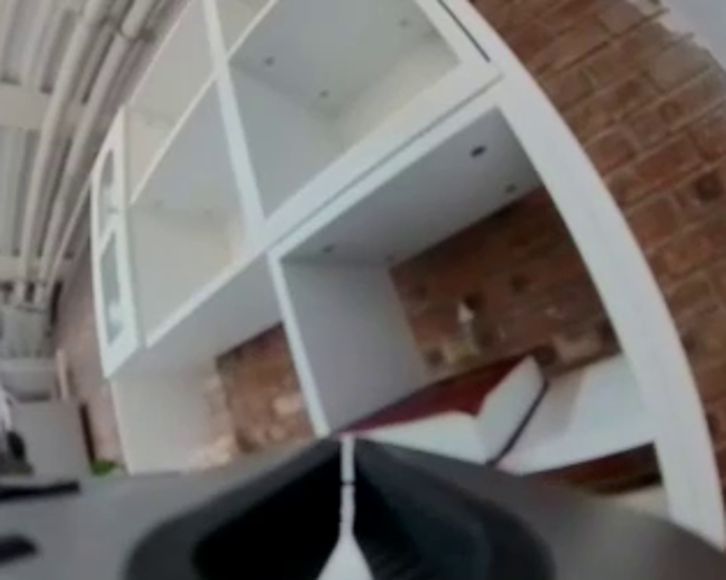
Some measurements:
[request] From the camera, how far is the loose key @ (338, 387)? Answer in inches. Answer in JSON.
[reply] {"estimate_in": null}
[request] Locate a book and estimate the distance from the camera (inches). Answer in JSON.
[reply] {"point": [489, 412], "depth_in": 8.5}
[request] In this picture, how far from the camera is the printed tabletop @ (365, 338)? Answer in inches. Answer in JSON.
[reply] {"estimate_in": null}
[request] Not the pixel distance, the real one: how far is the surface at (68, 174) from the surface at (54, 79)? Answer in inches. Answer in JSON.
[reply] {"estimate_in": 21.0}
